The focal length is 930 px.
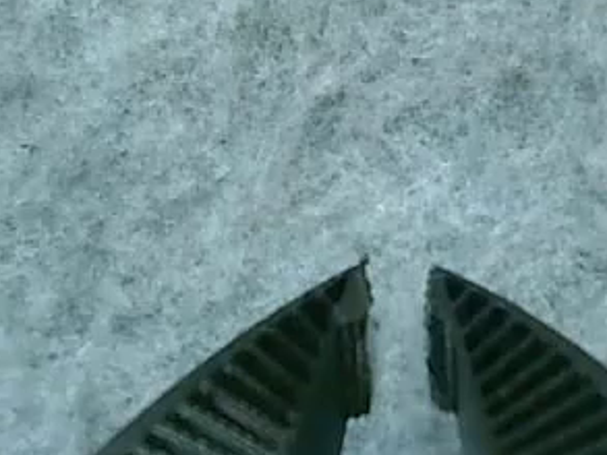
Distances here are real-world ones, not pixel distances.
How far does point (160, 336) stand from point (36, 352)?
0.02 metres

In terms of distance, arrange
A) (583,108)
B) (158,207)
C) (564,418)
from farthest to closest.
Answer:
(158,207) → (583,108) → (564,418)

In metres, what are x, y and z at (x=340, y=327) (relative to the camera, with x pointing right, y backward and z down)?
(0.005, -0.114, 0.012)

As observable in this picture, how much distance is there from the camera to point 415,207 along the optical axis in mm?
136

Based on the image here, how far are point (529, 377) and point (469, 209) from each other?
3.7 cm

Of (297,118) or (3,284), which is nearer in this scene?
(297,118)

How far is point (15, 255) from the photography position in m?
0.16

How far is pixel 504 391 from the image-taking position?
0.329 feet

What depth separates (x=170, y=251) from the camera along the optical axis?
0.15 m

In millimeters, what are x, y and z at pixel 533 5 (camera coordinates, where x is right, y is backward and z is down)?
(33, -129, -32)

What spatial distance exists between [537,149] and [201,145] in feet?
0.17

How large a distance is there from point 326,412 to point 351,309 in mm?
14

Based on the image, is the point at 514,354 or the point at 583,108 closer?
the point at 514,354

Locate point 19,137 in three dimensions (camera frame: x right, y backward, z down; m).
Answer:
(-0.047, -0.162, -0.015)

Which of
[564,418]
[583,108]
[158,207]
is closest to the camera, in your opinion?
[564,418]

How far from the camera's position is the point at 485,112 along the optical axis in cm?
13.2

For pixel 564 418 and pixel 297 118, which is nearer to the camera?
pixel 564 418

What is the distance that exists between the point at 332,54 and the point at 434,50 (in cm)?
1.6

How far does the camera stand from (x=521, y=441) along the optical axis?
0.305 feet

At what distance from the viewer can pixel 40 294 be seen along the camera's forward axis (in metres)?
0.16

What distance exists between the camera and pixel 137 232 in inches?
6.06

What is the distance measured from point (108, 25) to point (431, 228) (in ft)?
0.21

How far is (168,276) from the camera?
152 millimetres
